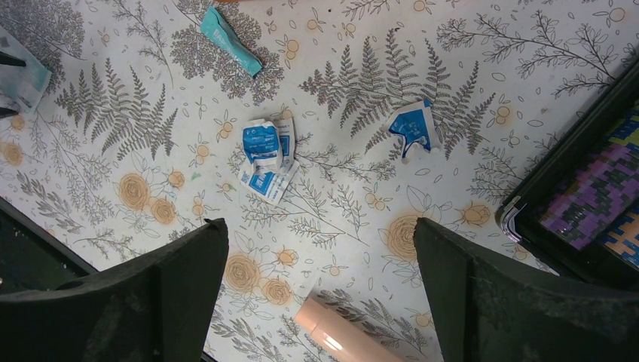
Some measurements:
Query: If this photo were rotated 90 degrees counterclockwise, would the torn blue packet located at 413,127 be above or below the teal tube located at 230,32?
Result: above
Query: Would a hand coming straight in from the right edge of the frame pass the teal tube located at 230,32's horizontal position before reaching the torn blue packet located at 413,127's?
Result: no
